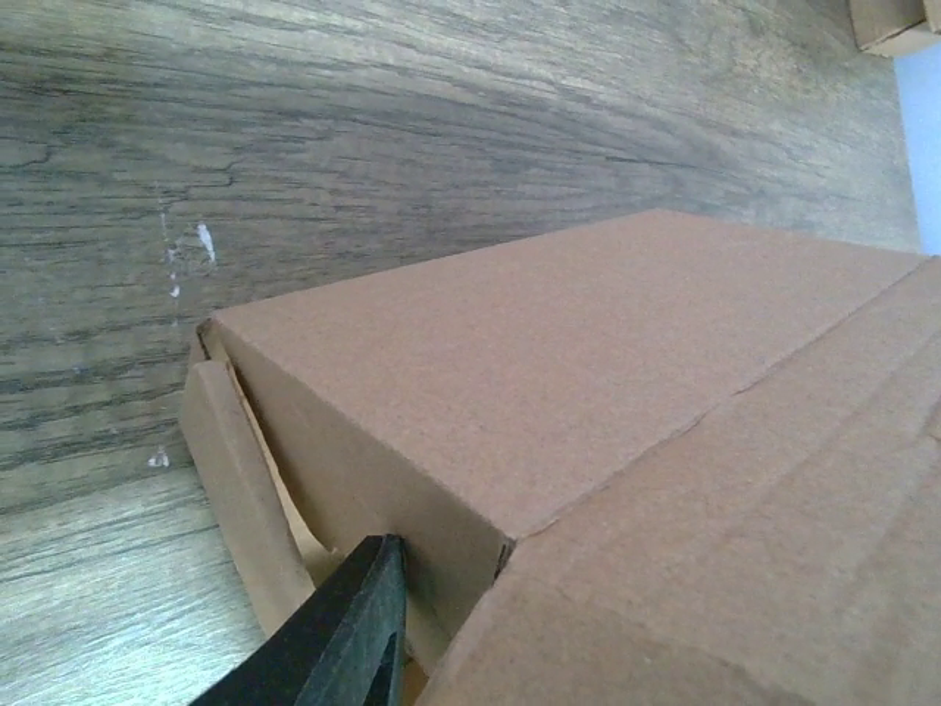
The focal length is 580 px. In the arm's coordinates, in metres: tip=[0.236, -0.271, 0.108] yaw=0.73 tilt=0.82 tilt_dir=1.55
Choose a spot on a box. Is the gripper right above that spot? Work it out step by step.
Box: pixel (588, 383)
Where the gripper would land: (480, 568)
Error right in the picture ≈ 0.017 m
Error up in the picture ≈ 0.031 m
Picture right, in the arm's axes = (cos(yaw), sin(yaw)) = (cos(0.73), sin(0.73)) = (0.745, 0.667)
Picture up, in the arm's axes = (-sin(yaw), cos(yaw)) = (-0.667, 0.745)
Move = error right * picture right + error up * picture up = 0.017 * (0.745, 0.667) + 0.031 * (-0.667, 0.745) = (-0.008, 0.034) m
Target = tip + move = (0.236, -0.271) + (-0.008, 0.034) = (0.228, -0.237) m
Distance to move = sqrt((-0.008)^2 + 0.034^2) = 0.035 m
Lined up (within 0.02 m)? 0.035 >= 0.02, so no
